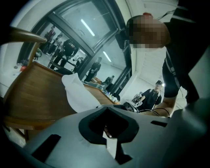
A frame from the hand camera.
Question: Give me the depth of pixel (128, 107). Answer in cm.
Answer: about 17.3 cm

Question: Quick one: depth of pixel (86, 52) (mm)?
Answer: about 658 mm

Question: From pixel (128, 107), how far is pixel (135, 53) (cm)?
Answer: about 222.0 cm

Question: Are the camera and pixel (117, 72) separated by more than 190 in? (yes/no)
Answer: no

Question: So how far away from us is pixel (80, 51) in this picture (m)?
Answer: about 0.686 m

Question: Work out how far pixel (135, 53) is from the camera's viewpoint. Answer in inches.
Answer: about 64.4 in

